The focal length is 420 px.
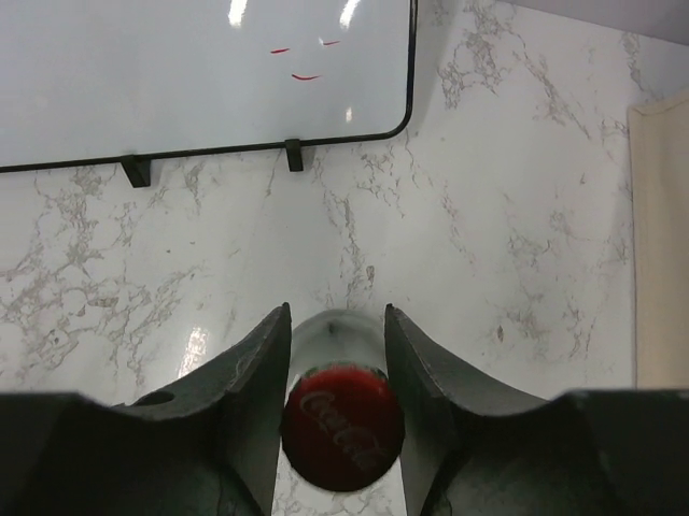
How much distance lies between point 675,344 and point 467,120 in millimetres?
268

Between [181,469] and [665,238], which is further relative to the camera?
[665,238]

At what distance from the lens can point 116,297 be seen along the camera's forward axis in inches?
14.69

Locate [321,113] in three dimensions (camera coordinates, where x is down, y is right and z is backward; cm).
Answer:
(-12.5, -1.8, -36.2)

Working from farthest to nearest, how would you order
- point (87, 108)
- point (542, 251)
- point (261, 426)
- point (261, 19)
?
1. point (542, 251)
2. point (87, 108)
3. point (261, 19)
4. point (261, 426)

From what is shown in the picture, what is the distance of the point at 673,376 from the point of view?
1.147 feet

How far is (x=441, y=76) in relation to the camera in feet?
1.39

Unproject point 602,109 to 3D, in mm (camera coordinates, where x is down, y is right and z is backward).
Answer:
(-152, 264, -423)

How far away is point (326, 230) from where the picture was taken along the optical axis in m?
0.39

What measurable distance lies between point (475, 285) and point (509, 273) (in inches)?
1.37

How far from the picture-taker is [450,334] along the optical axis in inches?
14.79

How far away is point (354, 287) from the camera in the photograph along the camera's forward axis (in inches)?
15.00

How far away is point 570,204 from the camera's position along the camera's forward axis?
40.2 cm

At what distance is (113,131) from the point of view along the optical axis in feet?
1.17

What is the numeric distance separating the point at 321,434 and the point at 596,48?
0.51 meters

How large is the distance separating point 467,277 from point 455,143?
0.435ft

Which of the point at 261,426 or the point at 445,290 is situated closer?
the point at 261,426

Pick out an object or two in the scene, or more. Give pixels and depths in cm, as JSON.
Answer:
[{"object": "red cap", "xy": [342, 428], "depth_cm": 9.4}]
